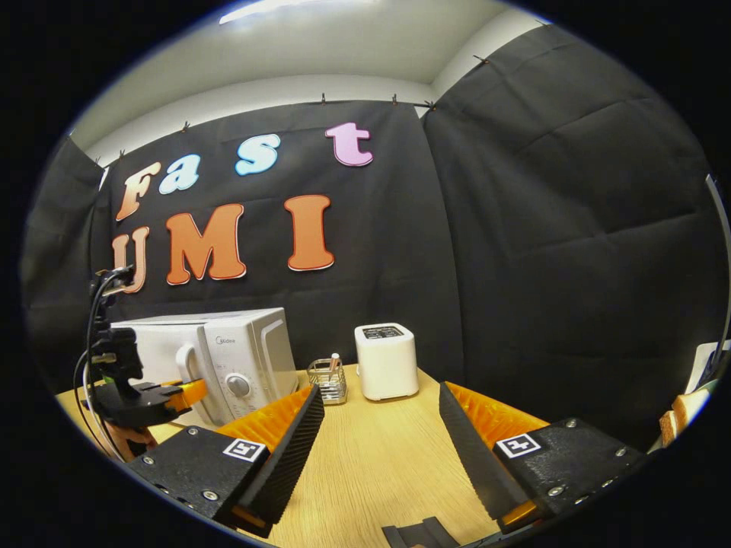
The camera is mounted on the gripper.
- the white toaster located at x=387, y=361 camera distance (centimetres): 46
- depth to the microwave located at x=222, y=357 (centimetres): 31
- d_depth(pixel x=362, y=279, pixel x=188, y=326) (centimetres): 51
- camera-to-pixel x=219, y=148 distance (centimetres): 77
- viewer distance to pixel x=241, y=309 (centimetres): 74
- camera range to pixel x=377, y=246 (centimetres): 83
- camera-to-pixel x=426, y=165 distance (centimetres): 91
